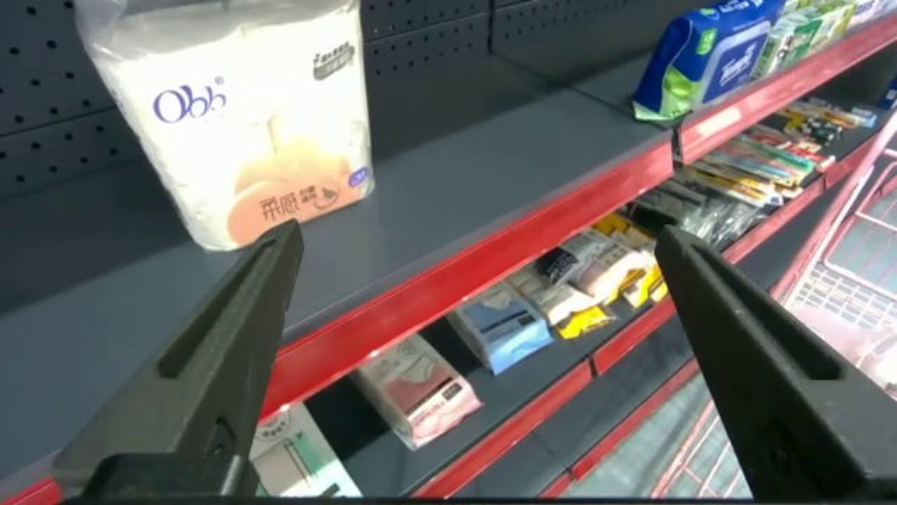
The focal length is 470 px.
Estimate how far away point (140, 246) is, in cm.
38.2
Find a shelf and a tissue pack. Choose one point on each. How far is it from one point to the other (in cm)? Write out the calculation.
Shelf: pixel (463, 183), depth ≈ 42.0 cm
Tissue pack: pixel (245, 119), depth ≈ 30.9 cm
Difference in the image plane ≈ 15.0 cm
Depth difference = 42.0 - 30.9 = 11.1 cm
Straight-line distance = √(difference in the image plane² + depth difference²) = √(15.0² + 11.1²) = 18.7 cm
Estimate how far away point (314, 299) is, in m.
0.326
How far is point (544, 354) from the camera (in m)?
0.769
